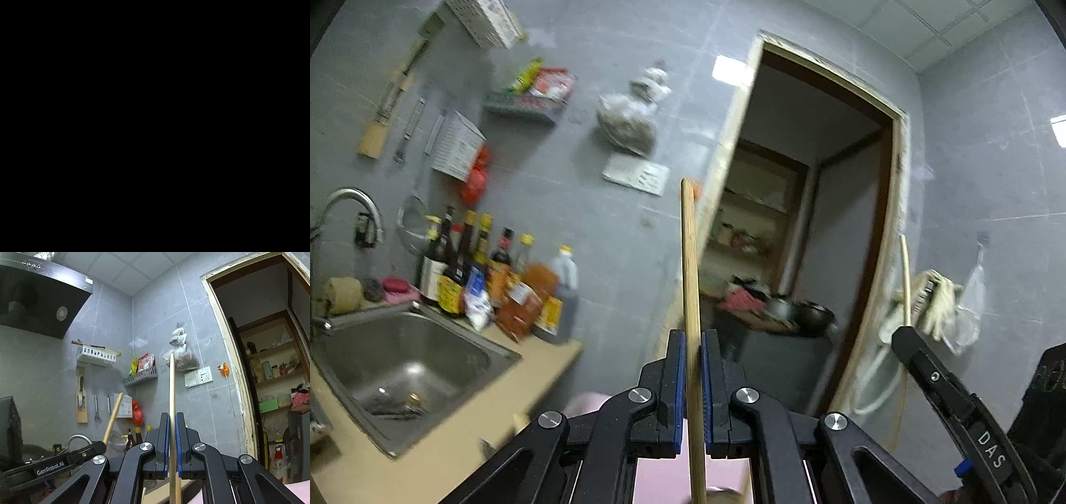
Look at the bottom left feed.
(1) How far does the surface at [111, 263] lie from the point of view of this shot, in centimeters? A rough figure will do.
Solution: 103
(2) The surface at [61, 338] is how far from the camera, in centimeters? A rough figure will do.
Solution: 82
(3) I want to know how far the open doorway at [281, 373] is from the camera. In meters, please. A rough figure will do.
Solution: 1.42
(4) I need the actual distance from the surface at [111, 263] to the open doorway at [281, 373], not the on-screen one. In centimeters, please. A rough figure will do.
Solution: 227
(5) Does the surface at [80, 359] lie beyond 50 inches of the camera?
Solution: No.
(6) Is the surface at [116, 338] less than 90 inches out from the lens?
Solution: Yes.
